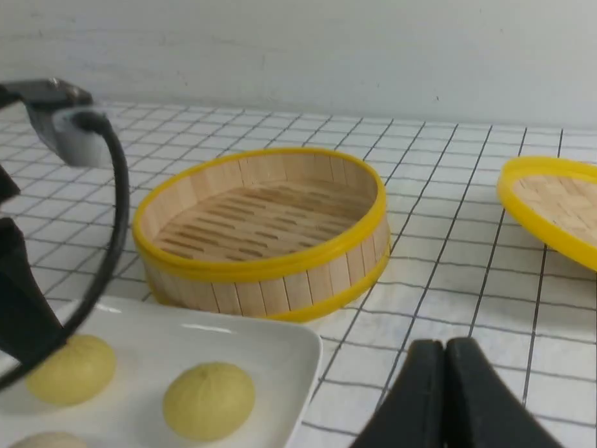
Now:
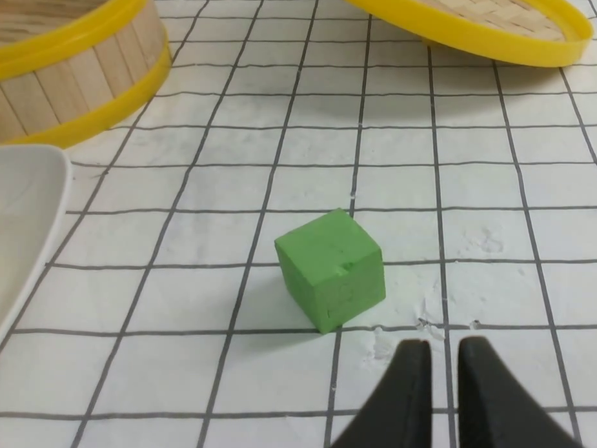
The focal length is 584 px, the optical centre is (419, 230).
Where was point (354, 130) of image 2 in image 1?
[528, 335]
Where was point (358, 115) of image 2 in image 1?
[532, 322]
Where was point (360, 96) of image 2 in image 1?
[535, 303]
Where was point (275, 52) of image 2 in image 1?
[468, 252]
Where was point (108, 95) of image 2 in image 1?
[347, 284]
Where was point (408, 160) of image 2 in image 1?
[573, 373]
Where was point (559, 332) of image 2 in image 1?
out of view
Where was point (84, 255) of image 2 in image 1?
[320, 417]
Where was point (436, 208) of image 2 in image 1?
[595, 425]
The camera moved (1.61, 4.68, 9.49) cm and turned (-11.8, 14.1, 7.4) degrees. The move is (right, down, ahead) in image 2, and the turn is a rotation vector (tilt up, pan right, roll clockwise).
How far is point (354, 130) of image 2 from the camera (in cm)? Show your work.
Same point in image 1: (528, 335)
Lens distortion: small
Without the rotation = (528, 335) rotated by (11.8, -14.1, -7.4) degrees = (387, 207)
Disparity in y = 207 - 130 = 77 px
Pixels from centre = 207 - 230 = -23 px
Depth = (focal length · move down - pixels from centre · move ahead) / disparity = (584 · 4.68 - (-23) · 9.49) / 77 = (2733.12 - (-218.27)) / 77 = 2951.39 / 77 = 38.3 cm
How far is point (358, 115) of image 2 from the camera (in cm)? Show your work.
Same point in image 1: (532, 322)
Lens distortion: small
Without the rotation = (532, 322) rotated by (11.8, -14.1, -7.4) degrees = (389, 194)
Disparity in y = 194 - 115 = 79 px
Pixels from centre = 194 - 230 = -36 px
Depth = (focal length · move down - pixels from centre · move ahead) / disparity = (584 · 4.68 - (-36) · 9.49) / 79 = (2733.12 - (-341.64)) / 79 = 3074.76 / 79 = 38.9 cm
